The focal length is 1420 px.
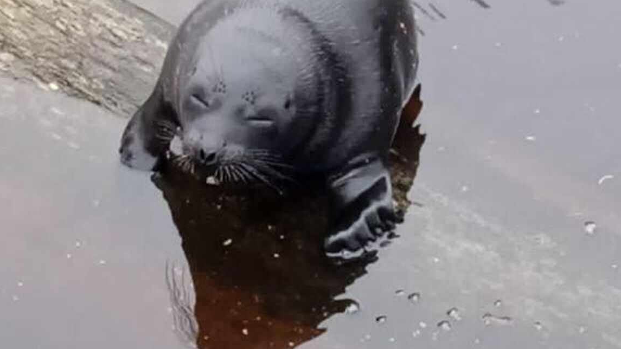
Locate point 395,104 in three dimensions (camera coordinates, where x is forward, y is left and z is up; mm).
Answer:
(5294, -317, 260)

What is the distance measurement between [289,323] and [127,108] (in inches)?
47.0

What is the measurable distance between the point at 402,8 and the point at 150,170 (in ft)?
3.85

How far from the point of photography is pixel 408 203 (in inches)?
208

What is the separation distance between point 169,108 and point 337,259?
0.83m

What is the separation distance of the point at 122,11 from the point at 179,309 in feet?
5.10

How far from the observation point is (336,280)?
5003 millimetres

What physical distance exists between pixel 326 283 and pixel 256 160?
0.51 meters

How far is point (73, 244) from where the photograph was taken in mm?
5087

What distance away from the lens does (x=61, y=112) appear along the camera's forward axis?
547 cm

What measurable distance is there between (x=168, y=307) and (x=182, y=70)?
0.83 m

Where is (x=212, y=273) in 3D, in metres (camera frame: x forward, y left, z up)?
(5.01, 0.35, -0.35)

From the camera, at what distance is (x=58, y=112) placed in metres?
5.48

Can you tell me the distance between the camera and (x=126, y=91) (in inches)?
220

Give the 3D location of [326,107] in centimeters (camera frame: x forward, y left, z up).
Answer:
(504, -6, 24)

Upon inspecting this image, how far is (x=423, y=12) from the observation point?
264 inches

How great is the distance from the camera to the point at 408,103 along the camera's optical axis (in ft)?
19.8

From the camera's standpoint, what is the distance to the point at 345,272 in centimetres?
502
